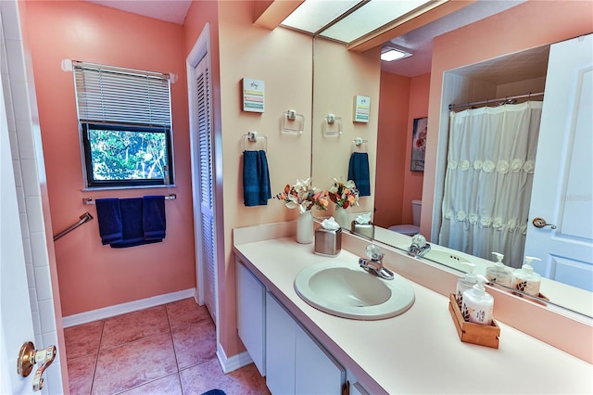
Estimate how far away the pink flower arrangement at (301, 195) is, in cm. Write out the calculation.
Endpoints: (274, 198), (328, 191)
True size ≈ 34.6 cm
Apparent size = √((328 − 274)² + (198 − 191)²) = 54 px
Focal length ≈ 260 px
Depth = focal length × true size ÷ apparent size = 260 × 34.6 ÷ 54 = 166.6 cm
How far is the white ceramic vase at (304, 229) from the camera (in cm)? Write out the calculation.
Endpoints: (305, 211), (305, 244)
True size ≈ 21.6 cm
Apparent size = 244 − 211 = 33 px
Depth = focal length × true size ÷ apparent size = 260 × 21.6 ÷ 33 = 170.2 cm
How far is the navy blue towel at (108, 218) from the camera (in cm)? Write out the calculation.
Endpoints: (105, 198), (110, 244)
True size ≈ 38.8 cm
Apparent size = √((110 − 105)² + (244 − 198)²) = 46 px
Depth = focal length × true size ÷ apparent size = 260 × 38.8 ÷ 46 = 219.3 cm
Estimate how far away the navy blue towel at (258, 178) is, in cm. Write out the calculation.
Endpoints: (254, 150), (257, 206)
True size ≈ 34.0 cm
Apparent size = √((257 − 254)² + (206 − 150)²) = 56 px
Depth = focal length × true size ÷ apparent size = 260 × 34.0 ÷ 56 = 157.9 cm
